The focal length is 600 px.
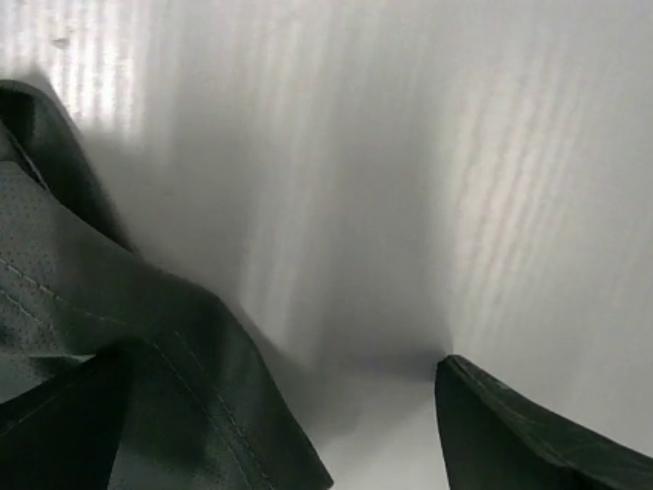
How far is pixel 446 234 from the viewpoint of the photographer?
0.135 m

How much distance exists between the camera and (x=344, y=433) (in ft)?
0.503

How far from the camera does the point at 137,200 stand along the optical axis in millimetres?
130

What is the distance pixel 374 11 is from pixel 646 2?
0.169ft

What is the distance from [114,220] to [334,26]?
0.201 feet

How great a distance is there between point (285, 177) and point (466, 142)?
0.126ft

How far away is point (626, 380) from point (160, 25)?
0.135 metres

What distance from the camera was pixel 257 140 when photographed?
12.7 cm

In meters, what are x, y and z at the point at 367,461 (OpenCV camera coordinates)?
(0.011, 0.058, 0.157)

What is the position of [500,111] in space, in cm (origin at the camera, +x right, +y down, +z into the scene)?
(3.5, -2.7, 12.6)

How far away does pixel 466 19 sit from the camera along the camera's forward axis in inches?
4.72

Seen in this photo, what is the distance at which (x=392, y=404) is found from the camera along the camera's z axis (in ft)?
0.494

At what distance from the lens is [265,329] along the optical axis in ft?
0.466

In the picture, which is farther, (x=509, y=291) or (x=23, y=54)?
(x=509, y=291)

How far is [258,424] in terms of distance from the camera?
0.461 ft

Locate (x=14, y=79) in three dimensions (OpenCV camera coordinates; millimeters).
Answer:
(-63, -33, 120)

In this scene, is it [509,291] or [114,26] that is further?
[509,291]

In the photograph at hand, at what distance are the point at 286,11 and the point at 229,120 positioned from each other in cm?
2.4

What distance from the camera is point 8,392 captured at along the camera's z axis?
0.417 ft

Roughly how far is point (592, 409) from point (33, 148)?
0.477ft
